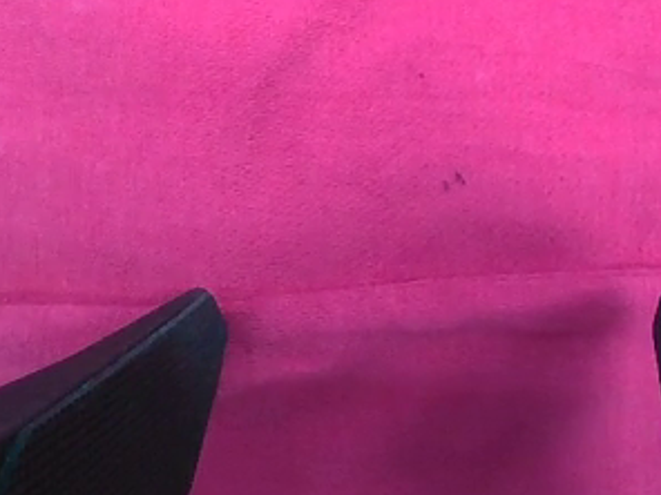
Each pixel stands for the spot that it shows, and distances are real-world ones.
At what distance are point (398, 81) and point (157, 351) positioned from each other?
64mm

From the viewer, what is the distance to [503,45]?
15.7 centimetres

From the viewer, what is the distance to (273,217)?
0.515 ft

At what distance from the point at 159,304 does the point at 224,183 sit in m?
0.02

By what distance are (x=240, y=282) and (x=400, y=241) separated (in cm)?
2.9

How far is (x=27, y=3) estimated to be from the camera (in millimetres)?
155

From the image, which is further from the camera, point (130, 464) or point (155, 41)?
point (155, 41)

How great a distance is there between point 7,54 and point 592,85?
0.10m

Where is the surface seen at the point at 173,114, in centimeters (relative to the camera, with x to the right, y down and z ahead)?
(-2.7, -2.3, 15.6)

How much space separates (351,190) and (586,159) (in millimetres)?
44

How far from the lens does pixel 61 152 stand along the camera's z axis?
0.511 ft

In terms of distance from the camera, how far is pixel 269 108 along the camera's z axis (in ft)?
0.51

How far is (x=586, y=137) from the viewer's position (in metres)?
0.16

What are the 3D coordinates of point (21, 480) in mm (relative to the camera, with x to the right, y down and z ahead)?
(-30, 23, 93)

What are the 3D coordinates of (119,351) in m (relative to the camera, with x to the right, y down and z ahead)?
(-0.027, 0.014, 0.122)

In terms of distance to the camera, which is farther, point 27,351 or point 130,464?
point 27,351

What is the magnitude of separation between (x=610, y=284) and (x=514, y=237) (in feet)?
0.07

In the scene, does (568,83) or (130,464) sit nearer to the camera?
(130,464)

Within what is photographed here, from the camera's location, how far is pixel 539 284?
0.519ft

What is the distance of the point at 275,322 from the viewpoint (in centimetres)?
15.6

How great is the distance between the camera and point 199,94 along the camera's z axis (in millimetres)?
156
